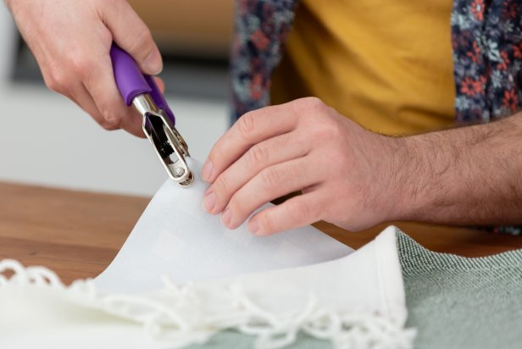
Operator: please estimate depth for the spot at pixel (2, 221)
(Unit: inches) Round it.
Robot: 35 inches
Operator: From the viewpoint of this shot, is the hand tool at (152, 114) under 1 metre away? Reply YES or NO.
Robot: YES
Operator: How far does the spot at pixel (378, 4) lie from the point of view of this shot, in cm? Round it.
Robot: 109 centimetres
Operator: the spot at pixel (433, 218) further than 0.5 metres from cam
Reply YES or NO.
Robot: YES
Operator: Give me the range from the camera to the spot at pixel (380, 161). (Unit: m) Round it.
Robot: 0.80 metres
